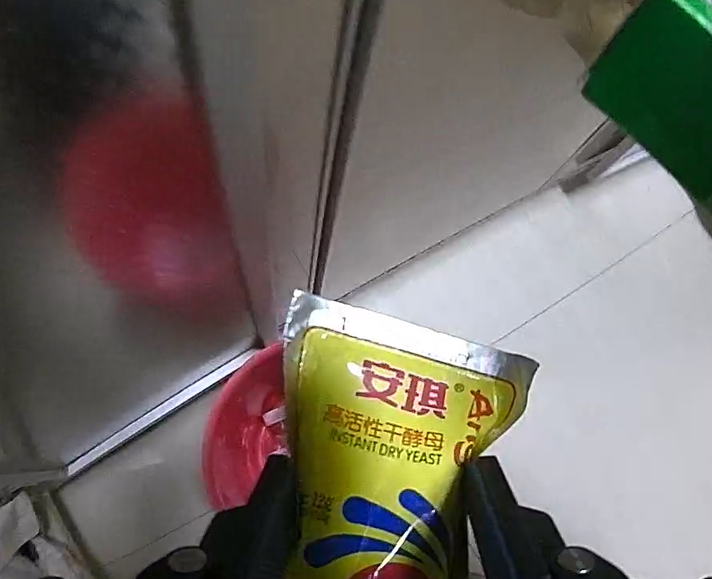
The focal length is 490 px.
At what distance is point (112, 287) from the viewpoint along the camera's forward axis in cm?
22.8

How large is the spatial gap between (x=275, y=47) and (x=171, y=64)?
3.6 centimetres

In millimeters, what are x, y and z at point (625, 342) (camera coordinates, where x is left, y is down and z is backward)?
(-417, 74, -670)

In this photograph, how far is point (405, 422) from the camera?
10.3 cm

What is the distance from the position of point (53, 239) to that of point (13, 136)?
0.205ft

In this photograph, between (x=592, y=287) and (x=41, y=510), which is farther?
(x=592, y=287)

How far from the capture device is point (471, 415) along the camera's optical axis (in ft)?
0.352

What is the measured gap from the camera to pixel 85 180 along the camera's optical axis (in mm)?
147

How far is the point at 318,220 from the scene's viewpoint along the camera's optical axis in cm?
32.1

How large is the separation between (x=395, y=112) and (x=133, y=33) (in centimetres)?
15.5

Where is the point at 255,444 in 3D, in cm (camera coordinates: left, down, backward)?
(10.8, 16.2, -49.0)

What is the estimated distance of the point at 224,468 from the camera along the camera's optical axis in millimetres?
389

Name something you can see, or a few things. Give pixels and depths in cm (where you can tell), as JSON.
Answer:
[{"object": "yellow instant dry yeast packet", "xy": [380, 505], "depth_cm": 9.4}, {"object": "red round lid", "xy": [244, 433]}, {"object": "white tiled floor", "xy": [610, 378], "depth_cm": 64.7}]

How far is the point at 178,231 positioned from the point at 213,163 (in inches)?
2.13

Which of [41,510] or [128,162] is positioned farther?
[41,510]

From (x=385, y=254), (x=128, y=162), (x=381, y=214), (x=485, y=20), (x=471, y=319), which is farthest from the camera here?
(x=471, y=319)

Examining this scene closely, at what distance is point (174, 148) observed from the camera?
16.5cm

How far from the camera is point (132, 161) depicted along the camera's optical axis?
15.7cm
